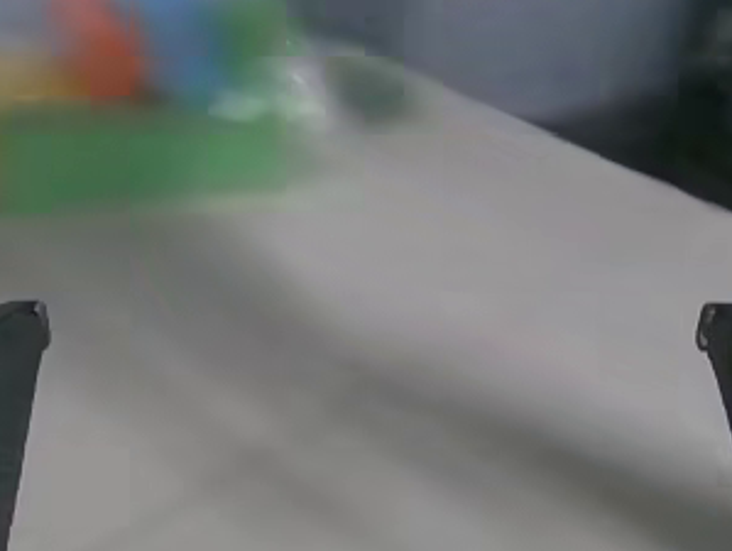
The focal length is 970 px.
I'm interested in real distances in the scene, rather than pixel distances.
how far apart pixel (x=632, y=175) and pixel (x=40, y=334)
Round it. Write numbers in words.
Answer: seventy-three centimetres
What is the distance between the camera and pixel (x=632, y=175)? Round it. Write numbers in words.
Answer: seventy-nine centimetres
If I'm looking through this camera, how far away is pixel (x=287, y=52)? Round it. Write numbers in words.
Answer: sixty-six centimetres
